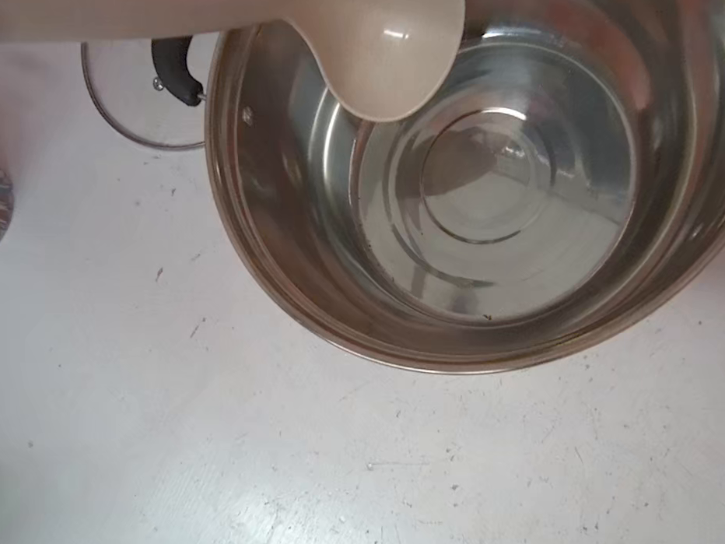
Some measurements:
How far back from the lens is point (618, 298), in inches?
8.2 inches

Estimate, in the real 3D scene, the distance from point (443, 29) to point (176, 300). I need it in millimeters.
266 millimeters

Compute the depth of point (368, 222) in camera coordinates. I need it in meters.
0.369 meters

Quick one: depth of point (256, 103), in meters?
0.308 meters

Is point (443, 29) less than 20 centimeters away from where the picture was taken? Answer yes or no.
no

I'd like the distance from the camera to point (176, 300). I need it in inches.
16.3 inches

